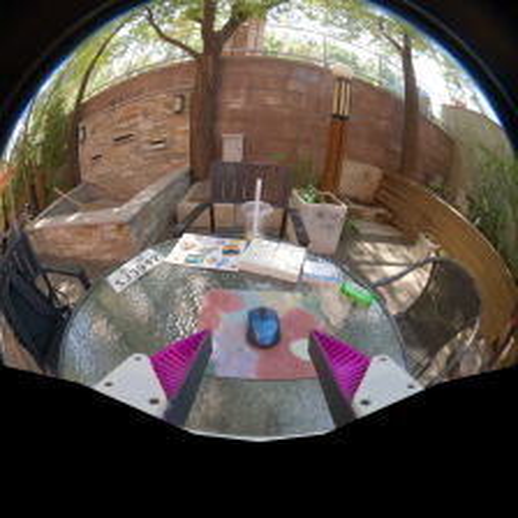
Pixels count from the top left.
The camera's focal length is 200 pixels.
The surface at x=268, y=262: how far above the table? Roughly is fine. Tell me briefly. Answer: Relative to the table, the height of the surface at x=268, y=262 is 3 cm.
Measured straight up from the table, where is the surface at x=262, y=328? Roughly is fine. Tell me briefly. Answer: Relative to the table, the height of the surface at x=262, y=328 is 3 cm.
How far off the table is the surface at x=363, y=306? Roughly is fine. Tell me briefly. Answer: Measured up from the table, the surface at x=363, y=306 is at 0 cm.
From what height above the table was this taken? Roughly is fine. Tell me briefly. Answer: The lens's height over the table is 33 cm.
